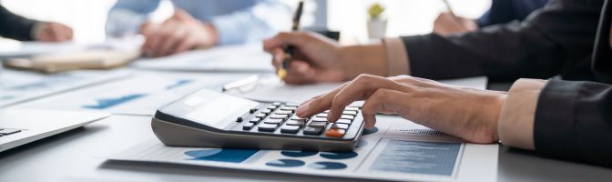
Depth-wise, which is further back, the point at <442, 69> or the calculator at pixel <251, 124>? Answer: the point at <442, 69>
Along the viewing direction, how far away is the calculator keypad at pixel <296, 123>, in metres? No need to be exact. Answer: roughly 0.77 metres
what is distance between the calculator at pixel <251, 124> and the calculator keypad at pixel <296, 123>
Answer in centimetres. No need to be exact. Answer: roughly 4 centimetres
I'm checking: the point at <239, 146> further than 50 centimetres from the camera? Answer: yep
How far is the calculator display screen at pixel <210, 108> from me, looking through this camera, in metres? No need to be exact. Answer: roughly 0.81 metres
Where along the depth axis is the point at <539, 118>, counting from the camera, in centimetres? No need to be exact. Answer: roughly 74 centimetres
